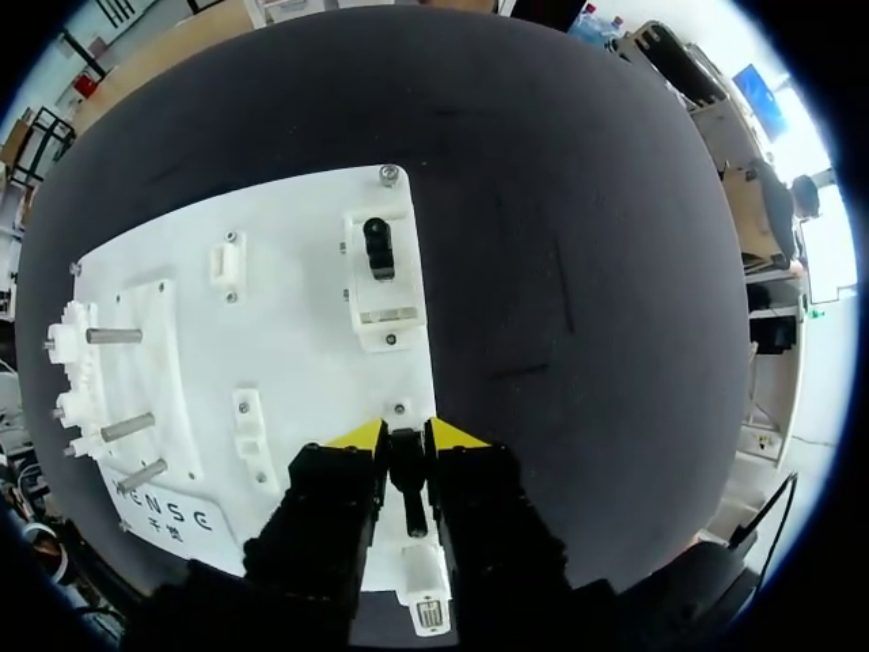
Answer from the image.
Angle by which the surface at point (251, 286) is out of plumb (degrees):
88
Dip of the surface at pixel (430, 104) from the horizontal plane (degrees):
0
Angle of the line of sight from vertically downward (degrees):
9
